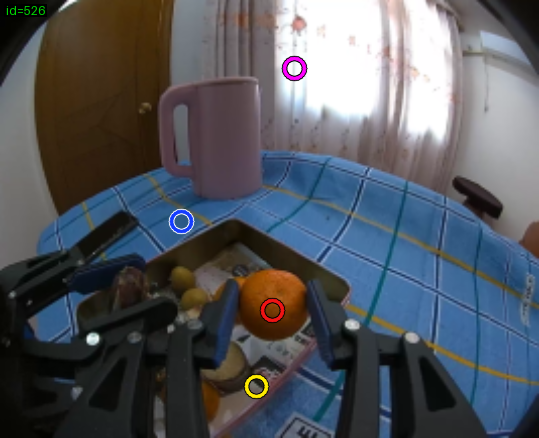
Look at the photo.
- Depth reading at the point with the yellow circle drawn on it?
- The point with the yellow circle drawn on it lies at roughly 4.7 in from the camera.
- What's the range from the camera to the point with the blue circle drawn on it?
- Looking through the camera, the point with the blue circle drawn on it is about 11.4 in away.
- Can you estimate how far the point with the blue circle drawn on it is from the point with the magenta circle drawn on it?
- Between the point with the magenta circle drawn on it and the point with the blue circle drawn on it, the distance is 36.3 in.
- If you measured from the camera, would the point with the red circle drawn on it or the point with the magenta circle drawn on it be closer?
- Between the point with the magenta circle drawn on it and the point with the red circle drawn on it, the nearer to the camera turns out to be the point with the red circle drawn on it.
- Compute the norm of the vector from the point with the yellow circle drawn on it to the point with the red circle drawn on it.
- Taking depth into account, the point with the yellow circle drawn on it and the point with the red circle drawn on it are 2.9 in apart.
